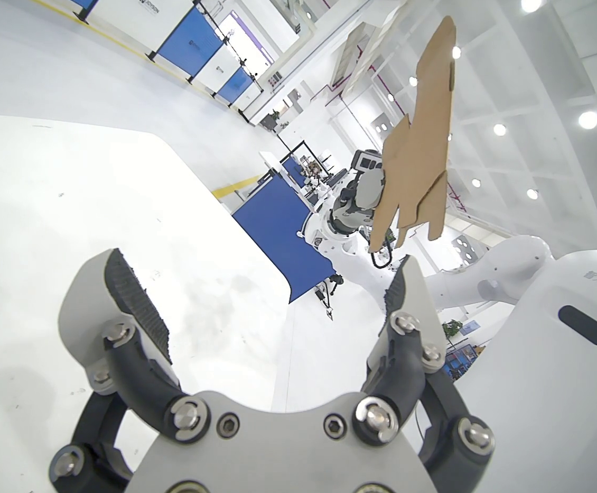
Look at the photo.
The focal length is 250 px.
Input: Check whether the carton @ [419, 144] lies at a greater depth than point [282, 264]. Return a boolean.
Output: false
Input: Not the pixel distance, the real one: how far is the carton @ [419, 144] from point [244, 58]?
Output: 6767 mm
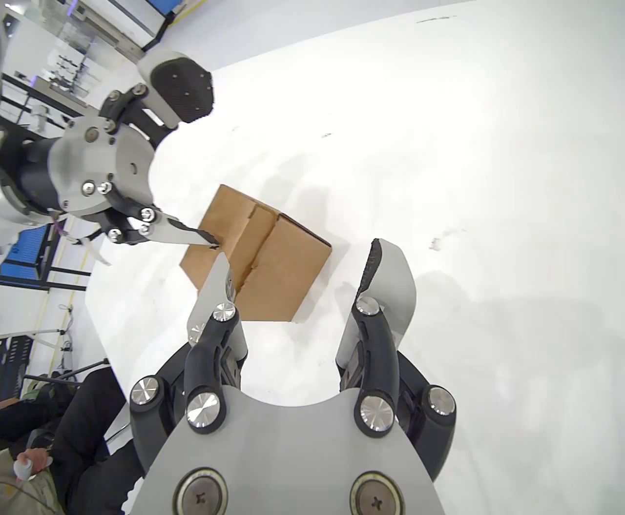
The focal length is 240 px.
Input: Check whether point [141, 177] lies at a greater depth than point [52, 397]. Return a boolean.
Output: false
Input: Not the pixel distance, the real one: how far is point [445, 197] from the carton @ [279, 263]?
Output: 134 mm
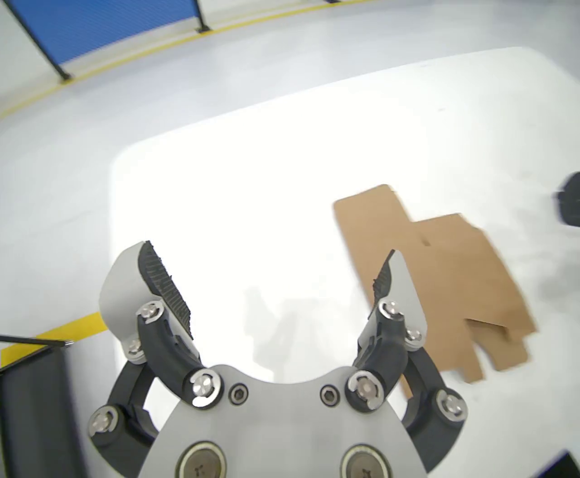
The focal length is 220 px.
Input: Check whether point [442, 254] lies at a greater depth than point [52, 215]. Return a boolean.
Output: false
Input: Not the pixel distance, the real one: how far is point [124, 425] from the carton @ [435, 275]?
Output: 273 mm
